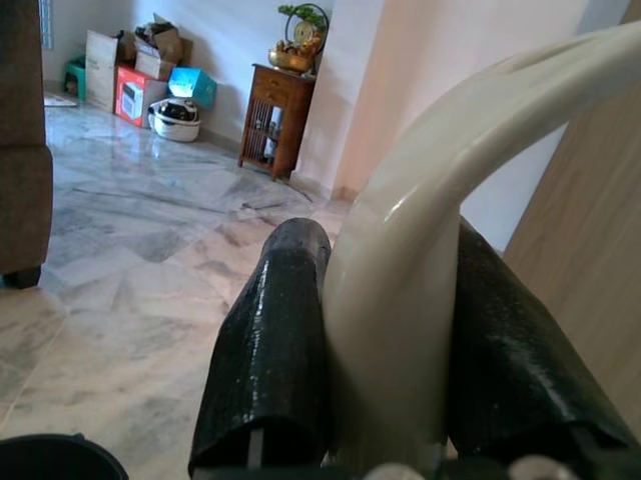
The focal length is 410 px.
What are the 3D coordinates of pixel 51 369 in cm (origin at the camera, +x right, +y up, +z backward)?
(-63.3, -31.7, -95.7)

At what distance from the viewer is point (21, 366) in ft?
3.104

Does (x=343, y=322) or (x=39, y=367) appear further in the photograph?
(x=39, y=367)

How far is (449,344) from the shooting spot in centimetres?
6.1

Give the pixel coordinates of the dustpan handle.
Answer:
[421, 229]

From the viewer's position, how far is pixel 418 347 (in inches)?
2.35

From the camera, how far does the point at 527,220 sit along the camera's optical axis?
94.2cm

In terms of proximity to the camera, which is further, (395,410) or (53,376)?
(53,376)

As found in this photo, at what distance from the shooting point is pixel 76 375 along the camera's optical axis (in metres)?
0.959

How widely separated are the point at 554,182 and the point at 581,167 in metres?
0.062

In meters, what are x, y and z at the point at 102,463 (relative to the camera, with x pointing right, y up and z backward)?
(-0.293, -0.309, -0.547)

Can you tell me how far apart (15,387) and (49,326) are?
20.5 centimetres

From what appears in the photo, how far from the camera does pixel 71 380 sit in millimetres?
943

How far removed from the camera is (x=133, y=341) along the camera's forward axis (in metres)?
1.100

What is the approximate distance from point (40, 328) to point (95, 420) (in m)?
0.346

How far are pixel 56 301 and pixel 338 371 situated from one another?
135.3 centimetres

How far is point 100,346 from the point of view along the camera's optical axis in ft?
3.455
